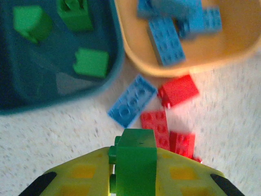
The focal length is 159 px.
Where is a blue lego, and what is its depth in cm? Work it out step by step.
Position in the image: (132, 100)
Edge pixels: (116, 121), (149, 82)
Span in pixels = sqrt((149 - 116)^2 + (121 - 82)^2) = 51 px
Physical span ≈ 6.4 cm
Distance from the camera = focal length * physical span / span in pixels = 159 * 6.4 / 51 = 20.0 cm
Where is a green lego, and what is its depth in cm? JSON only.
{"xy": [134, 153], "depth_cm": 7.4}
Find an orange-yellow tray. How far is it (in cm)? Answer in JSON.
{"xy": [195, 67], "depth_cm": 16.1}
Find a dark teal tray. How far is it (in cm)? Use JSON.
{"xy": [41, 90], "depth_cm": 21.2}
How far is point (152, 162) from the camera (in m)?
0.073
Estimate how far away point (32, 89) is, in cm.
21.1
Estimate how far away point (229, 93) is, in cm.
22.8
